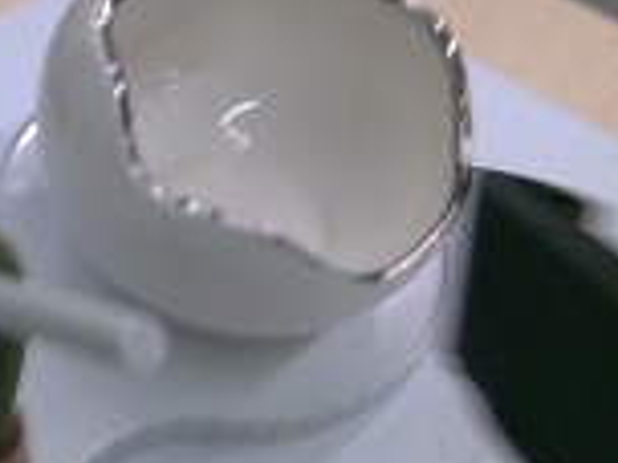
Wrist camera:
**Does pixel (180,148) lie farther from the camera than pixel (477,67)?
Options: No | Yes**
No

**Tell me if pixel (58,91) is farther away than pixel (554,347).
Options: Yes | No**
Yes

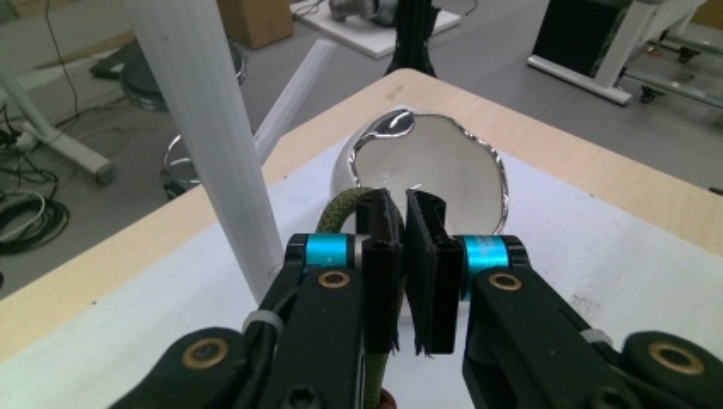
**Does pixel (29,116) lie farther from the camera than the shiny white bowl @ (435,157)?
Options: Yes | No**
Yes

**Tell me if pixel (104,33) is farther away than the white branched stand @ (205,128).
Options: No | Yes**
Yes

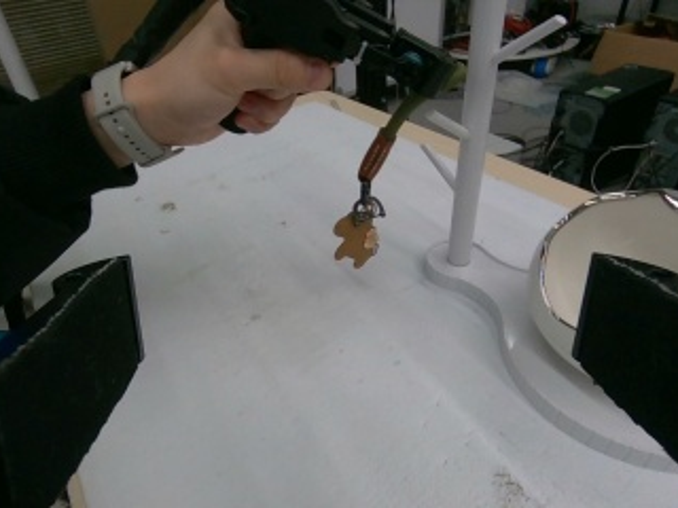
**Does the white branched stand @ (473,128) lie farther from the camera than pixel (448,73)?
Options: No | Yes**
Yes

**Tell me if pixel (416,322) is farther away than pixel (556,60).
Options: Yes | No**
No

